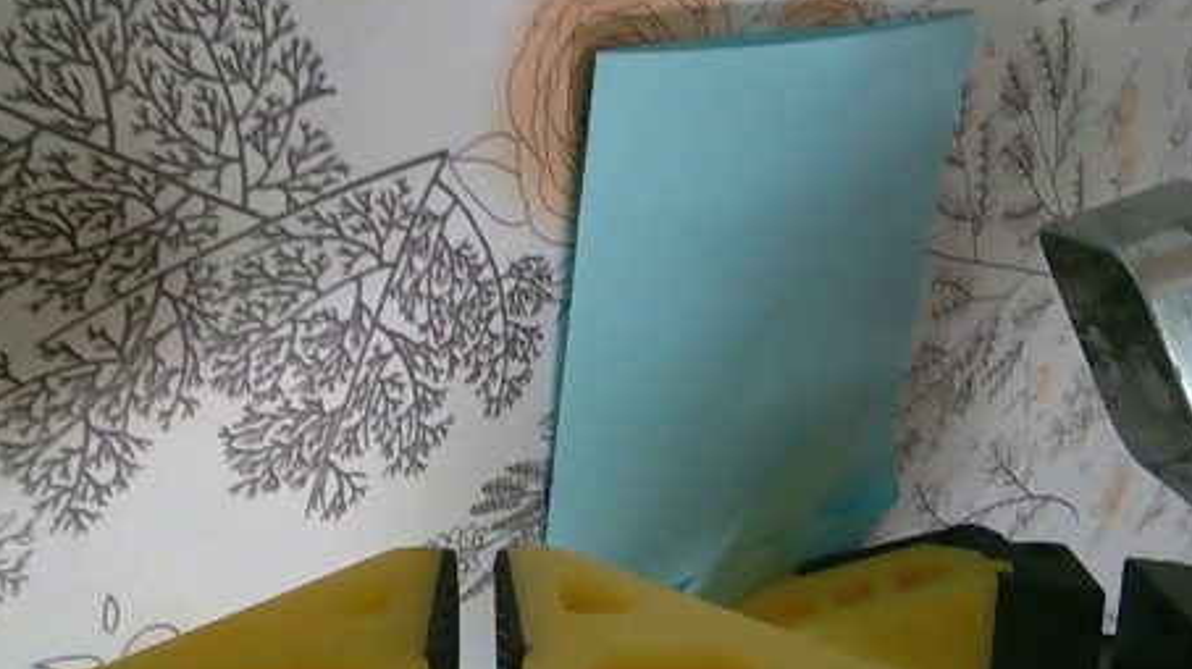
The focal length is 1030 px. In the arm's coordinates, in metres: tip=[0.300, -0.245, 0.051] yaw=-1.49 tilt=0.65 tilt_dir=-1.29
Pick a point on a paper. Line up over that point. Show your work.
Paper: at (752, 297)
Where the gripper would land: (291, 429)
Gap right in the image ≈ 0.084 m
Gap up in the image ≈ -0.005 m, ignoring height (the point only appears above the landing spot because of the viewpoint)
Image right, in the arm's axes = (cos(yaw), sin(yaw)) = (cos(-1.49), sin(-1.49)) = (0.081, -0.997)
Image up, in the arm's axes = (-sin(yaw), cos(yaw)) = (0.997, 0.081)
Move = gap right × image right + gap up × image up = 0.084 × (0.081, -0.997) + (-0.005) × (0.997, 0.081) = (0.002, -0.084) m
New position = tip + move = (0.300, -0.245) + (0.002, -0.084) = (0.302, -0.329) m
Distance to move = √(0.002² + (-0.084)²) = 0.084 m
Lined up before the move (within 0.02 m)? 0.084 ≥ 0.02, so no
